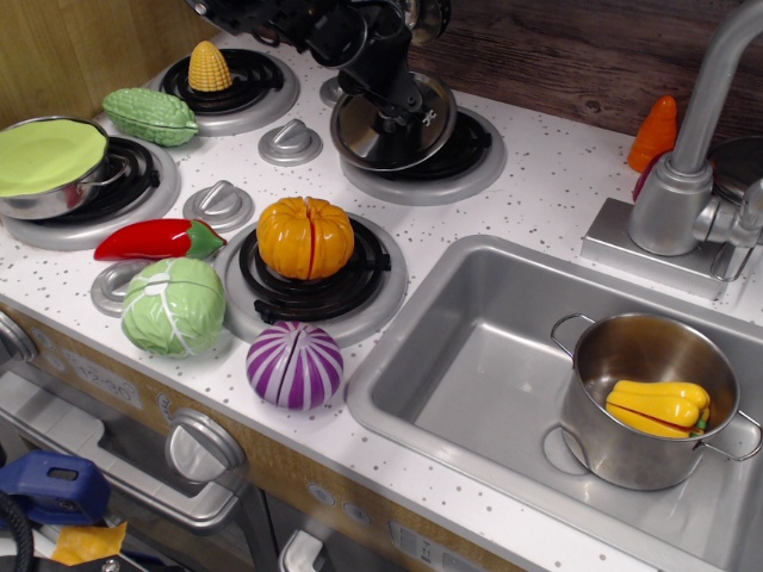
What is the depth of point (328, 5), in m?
0.42
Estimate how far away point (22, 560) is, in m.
0.26
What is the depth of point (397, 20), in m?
0.46
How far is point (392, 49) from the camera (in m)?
0.48
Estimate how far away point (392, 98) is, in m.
0.48
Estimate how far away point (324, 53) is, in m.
0.44
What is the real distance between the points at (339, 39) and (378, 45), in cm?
3.5
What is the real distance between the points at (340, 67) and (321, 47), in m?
0.02
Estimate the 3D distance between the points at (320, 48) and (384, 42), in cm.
5.2
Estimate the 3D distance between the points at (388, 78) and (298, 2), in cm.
11.2
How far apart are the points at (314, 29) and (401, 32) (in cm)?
7.6
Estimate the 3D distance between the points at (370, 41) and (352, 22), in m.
0.02
